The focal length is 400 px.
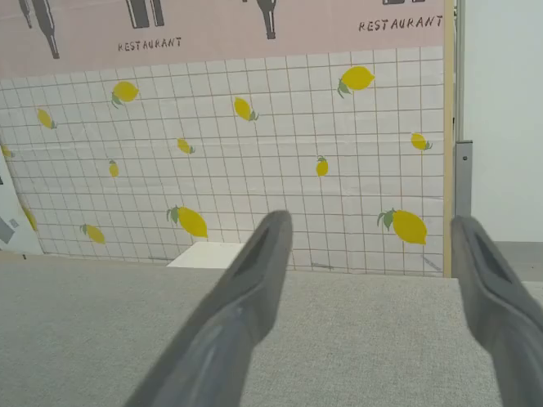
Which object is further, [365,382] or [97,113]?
[97,113]

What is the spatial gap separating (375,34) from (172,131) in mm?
564

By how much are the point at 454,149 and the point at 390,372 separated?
2.476 feet

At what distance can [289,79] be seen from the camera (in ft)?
3.005

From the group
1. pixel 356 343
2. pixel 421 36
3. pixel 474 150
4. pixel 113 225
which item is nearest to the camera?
pixel 356 343

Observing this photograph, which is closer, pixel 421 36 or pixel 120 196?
pixel 421 36

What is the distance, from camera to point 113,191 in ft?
4.058

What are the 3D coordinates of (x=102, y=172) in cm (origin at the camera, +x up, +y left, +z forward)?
(8.6, 45.3, 122.4)

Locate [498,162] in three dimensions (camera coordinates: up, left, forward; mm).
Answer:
(105, -581, 947)

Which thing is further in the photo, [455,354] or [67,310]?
[67,310]

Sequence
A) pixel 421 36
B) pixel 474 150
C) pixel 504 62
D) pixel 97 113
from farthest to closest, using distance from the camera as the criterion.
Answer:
pixel 97 113 > pixel 474 150 > pixel 504 62 > pixel 421 36

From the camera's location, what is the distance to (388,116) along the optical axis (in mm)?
856

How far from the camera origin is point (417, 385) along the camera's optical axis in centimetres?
30.5

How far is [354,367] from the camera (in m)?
0.335

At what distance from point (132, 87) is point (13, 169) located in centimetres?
52.2

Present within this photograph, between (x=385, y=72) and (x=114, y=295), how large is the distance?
0.646 meters

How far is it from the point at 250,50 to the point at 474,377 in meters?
0.820

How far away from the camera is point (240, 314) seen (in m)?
0.094

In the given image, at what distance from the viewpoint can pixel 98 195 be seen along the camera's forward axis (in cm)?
126.5

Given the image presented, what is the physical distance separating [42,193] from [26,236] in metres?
0.196

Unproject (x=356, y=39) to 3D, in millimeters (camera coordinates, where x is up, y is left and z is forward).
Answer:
(347, -177, 826)

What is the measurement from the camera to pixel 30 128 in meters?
1.259

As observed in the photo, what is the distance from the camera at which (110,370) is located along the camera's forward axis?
0.394 metres
